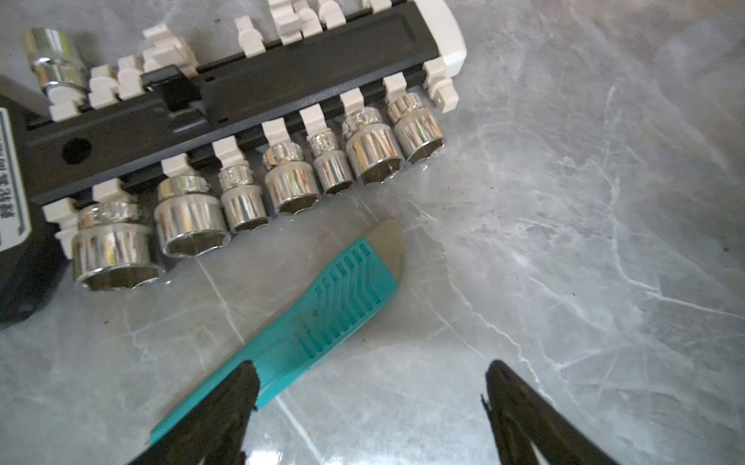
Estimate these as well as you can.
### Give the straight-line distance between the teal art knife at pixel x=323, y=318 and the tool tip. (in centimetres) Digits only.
4.2

